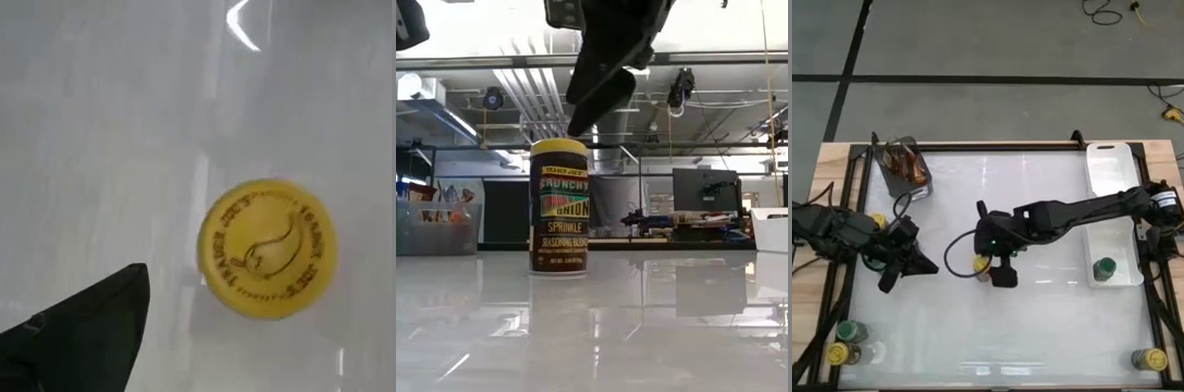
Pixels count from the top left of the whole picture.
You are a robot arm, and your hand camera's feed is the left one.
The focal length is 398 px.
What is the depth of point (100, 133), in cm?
25.9
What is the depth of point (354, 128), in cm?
25.2
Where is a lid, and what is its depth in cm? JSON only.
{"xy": [266, 249], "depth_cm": 13.1}
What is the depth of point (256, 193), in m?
0.134
